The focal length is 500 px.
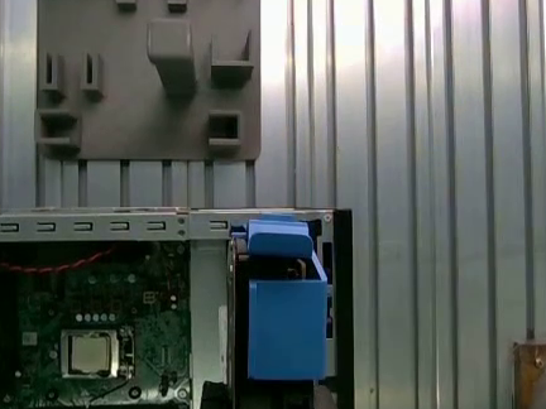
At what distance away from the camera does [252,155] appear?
0.478 meters

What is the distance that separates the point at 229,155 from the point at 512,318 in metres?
0.323

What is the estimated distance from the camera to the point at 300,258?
0.443 feet

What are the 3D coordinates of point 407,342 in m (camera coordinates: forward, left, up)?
(0.498, -0.131, -0.135)

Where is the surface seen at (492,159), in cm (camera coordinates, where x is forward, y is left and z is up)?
(51.0, -21.8, 4.5)

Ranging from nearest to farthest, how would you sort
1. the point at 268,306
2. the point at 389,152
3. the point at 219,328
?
the point at 268,306
the point at 219,328
the point at 389,152

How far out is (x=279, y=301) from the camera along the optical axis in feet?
0.415

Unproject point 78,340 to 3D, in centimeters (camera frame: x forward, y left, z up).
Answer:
(43.7, 17.3, -12.1)

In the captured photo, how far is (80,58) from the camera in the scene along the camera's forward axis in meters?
0.452

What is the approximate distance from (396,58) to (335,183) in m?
0.139

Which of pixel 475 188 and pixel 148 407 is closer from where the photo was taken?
pixel 148 407

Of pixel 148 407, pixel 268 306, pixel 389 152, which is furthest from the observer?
pixel 389 152

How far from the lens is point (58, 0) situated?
1.478ft

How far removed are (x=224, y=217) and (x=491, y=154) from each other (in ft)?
1.070

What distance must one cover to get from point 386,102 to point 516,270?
21.2cm

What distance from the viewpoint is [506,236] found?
51.0 centimetres

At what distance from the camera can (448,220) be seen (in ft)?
1.652

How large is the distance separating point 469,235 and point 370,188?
0.358 feet

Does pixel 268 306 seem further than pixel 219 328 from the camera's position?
No

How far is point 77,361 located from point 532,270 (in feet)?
1.461

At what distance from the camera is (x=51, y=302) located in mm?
439

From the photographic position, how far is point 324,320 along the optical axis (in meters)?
0.126

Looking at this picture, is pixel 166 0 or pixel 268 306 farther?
pixel 166 0
